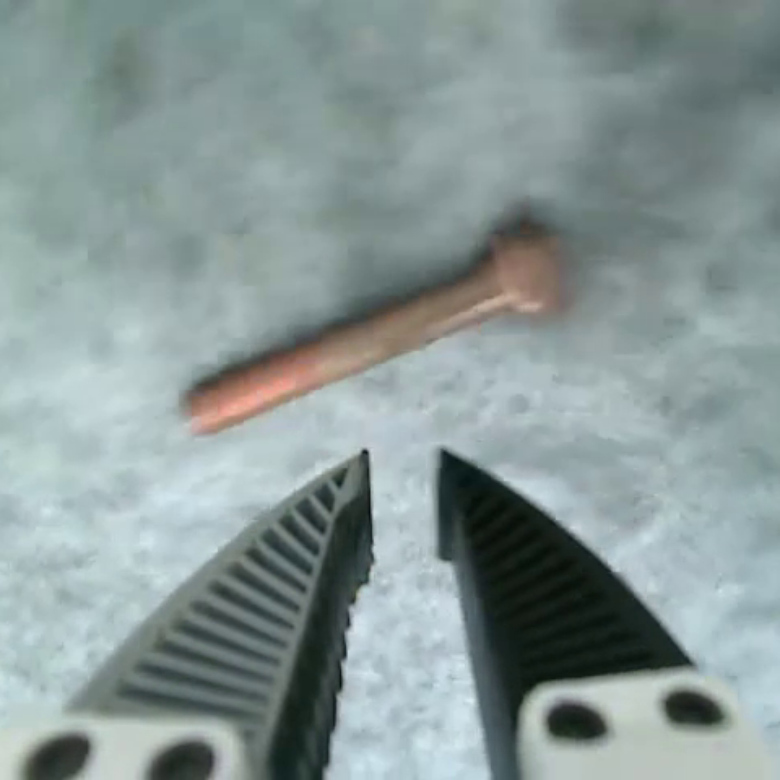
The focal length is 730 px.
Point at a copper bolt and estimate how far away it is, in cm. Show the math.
Location: (372, 333)
Edge pixels: (187, 395), (557, 262)
Span in pixels = √((557 − 187)² + (395 − 262)²) = 393 px
Real span ≈ 7.4 cm
Distance = focal length × real span ÷ span in pixels = 730 × 7.4 ÷ 393 = 13.7 cm
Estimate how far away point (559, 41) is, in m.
0.117
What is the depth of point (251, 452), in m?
0.148
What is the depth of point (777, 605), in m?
0.215
